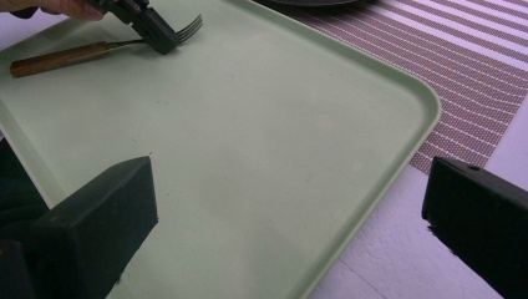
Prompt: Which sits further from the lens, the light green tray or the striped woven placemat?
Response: the striped woven placemat

